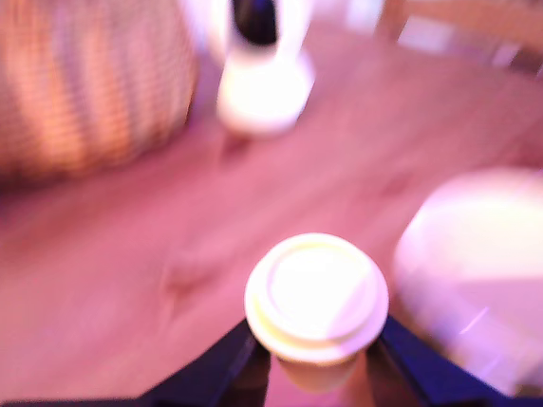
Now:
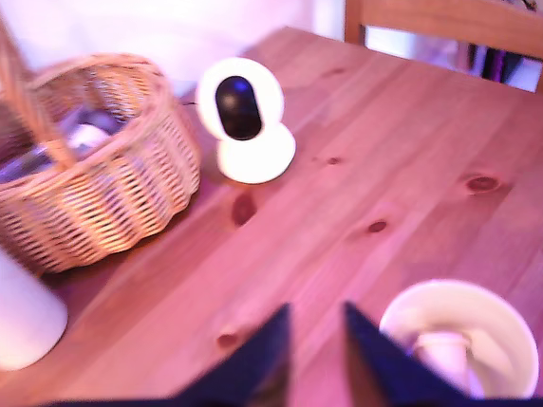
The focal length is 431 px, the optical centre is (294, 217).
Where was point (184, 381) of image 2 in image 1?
[109, 324]
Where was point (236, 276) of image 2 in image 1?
[209, 219]
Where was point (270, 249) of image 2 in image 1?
[256, 198]
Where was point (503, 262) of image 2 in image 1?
out of view
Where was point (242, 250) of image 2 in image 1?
[223, 195]
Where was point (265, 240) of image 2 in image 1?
[253, 189]
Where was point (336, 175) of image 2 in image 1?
[348, 139]
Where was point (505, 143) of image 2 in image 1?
out of view
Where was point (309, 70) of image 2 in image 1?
[332, 54]
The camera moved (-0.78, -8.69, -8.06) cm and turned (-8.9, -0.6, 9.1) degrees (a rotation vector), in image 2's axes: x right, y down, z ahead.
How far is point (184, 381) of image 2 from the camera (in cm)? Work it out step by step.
Match in image 1: (109, 324)
Lens distortion: small
Corrected for the turn = (109, 324) rotated by (8.9, 0.6, -9.1) degrees = (133, 281)
Parallax in y = 281 - 381 = -100 px
Pixels from centre = 281 - 217 = 64 px
Depth = (focal length * move down - pixels from centre * move ahead) / parallax = (431 * (-8.69) - 64 * (-8.06)) / (-100) = (-3745.39 - (-515.84)) / (-100) = -3229.55 / (-100) = 32.3 cm
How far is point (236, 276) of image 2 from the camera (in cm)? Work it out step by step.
Match in image 1: (209, 219)
Lens distortion: small
Corrected for the turn = (209, 219) rotated by (8.9, 0.6, -9.1) degrees = (209, 165)
Parallax in y = 165 - 276 = -111 px
Pixels from centre = 165 - 217 = -52 px
Depth = (focal length * move down - pixels from centre * move ahead) / parallax = (431 * (-8.69) - (-52) * (-8.06)) / (-111) = (-3745.39 - 419.12) / (-111) = -4164.51 / (-111) = 37.5 cm
